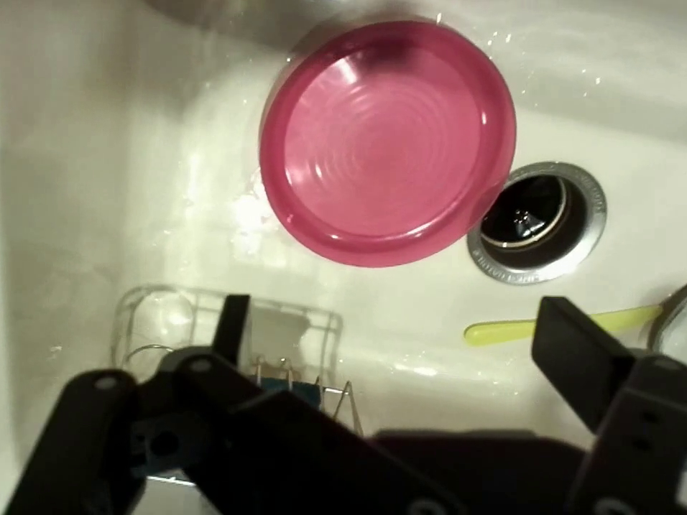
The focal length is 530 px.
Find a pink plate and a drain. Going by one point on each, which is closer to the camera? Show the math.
Pink plate: pixel (390, 126), depth ≈ 39.0 cm
Drain: pixel (534, 237), depth ≈ 45.5 cm
Comparison: 39.0 < 45.5
Closer: pink plate
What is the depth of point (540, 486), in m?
0.083
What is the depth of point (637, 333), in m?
0.490
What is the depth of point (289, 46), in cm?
36.4
